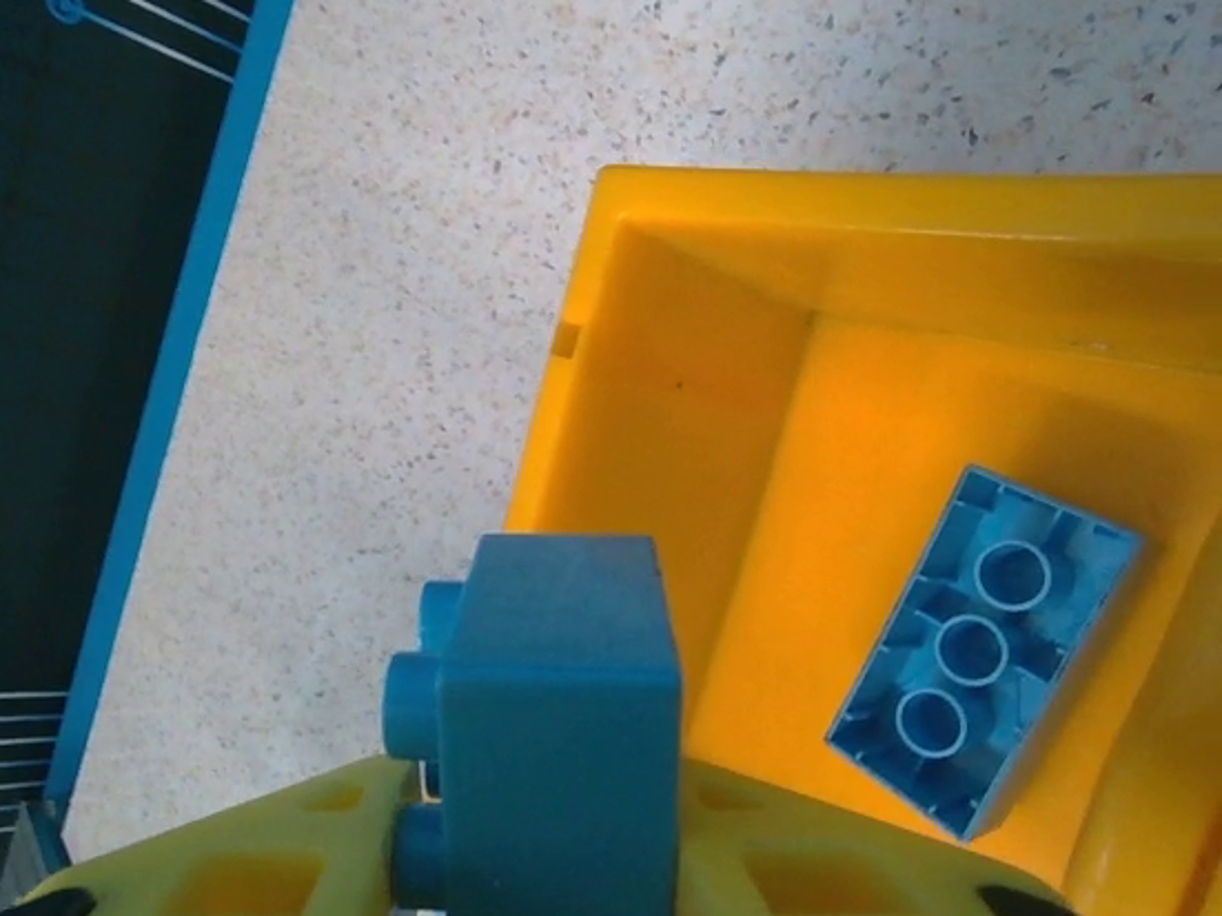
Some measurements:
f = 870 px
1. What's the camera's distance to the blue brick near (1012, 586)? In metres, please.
about 0.160 metres
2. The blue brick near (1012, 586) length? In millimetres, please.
about 62 millimetres
